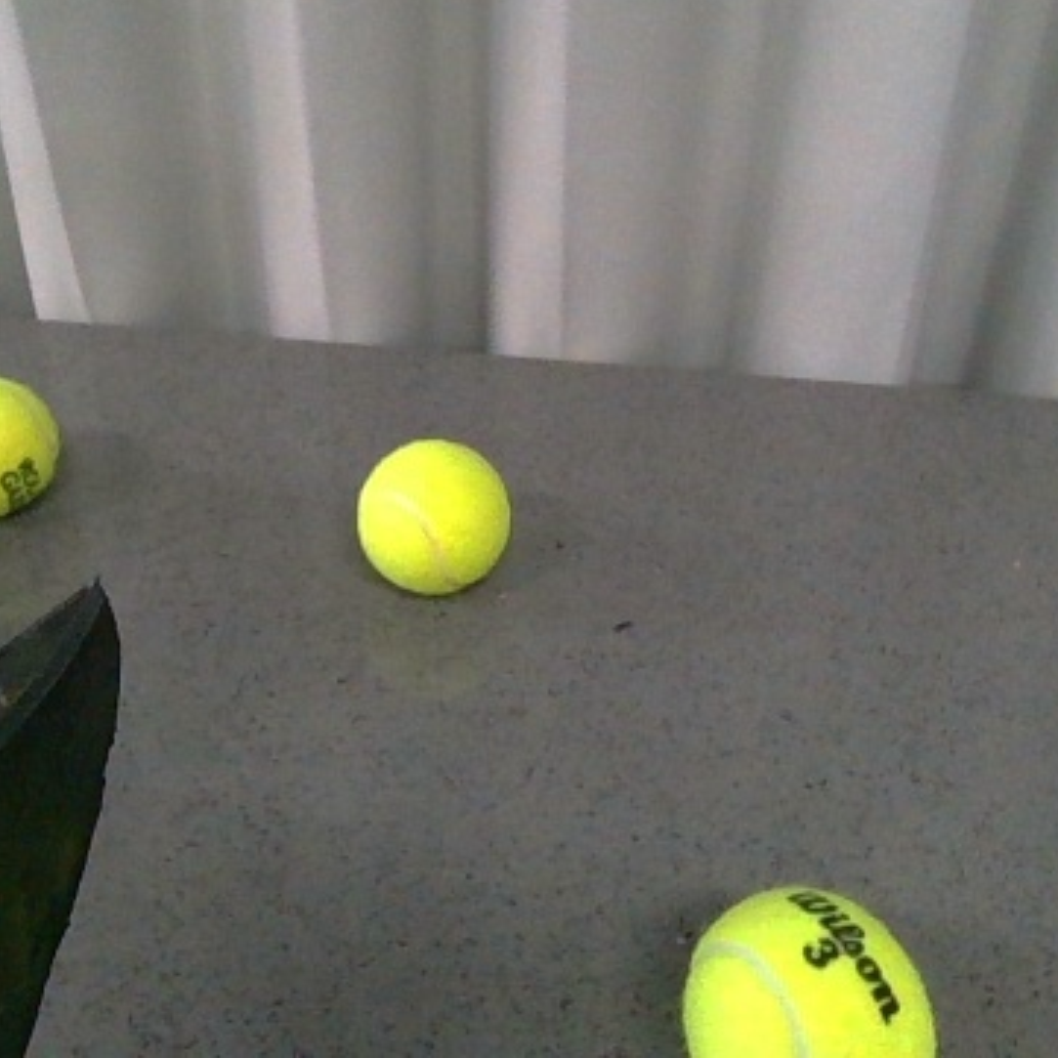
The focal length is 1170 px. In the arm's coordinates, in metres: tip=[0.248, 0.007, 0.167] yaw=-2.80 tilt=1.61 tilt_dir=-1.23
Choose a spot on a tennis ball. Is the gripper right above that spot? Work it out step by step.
Tennis ball: at (798, 971)
Spot straight below the gripper: below the image
Error right in the image ≈ 0.067 m
Error up in the image ≈ 0.119 m
Image right, in the arm's axes = (cos(yaw), sin(yaw)) = (cos(-2.80), sin(-2.80)) = (-0.942, -0.335)
Image up, in the arm's axes = (-sin(yaw), cos(yaw)) = (0.335, -0.942)
Move = error right × image right + error up × image up = 0.067 × (-0.942, -0.335) + 0.119 × (0.335, -0.942) = (-0.023, -0.135) m
New position = tip + move = (0.248, 0.007) + (-0.023, -0.135) = (0.225, -0.128) m
Distance to move = √((-0.023)² + (-0.135)²) = 0.137 m
Lined up (within 0.02 m)? 0.137 ≥ 0.02, so no
